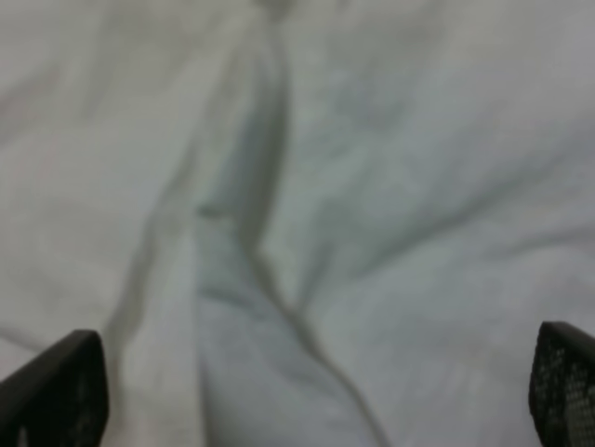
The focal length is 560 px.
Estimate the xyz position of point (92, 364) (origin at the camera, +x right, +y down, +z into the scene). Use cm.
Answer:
(-4.1, 2.8, 11.4)

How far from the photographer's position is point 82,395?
4.31 inches

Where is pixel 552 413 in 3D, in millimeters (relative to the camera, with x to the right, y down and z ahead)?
(50, 36, 110)

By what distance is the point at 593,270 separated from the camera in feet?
0.60

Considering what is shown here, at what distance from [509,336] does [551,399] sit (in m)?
0.08

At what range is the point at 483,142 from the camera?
192mm

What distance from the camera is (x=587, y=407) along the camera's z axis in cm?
9.8

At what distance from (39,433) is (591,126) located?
0.595 ft

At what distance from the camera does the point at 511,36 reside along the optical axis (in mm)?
191

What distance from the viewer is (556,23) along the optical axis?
189 mm

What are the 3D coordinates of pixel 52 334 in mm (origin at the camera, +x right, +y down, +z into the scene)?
(-89, 39, 208)

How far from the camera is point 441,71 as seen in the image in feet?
0.64

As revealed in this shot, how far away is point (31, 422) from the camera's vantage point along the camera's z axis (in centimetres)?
9.1

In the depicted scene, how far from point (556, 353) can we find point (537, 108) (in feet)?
0.36

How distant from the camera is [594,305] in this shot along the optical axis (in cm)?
18.3

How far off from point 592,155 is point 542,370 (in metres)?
0.10

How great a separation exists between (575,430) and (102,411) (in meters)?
0.09
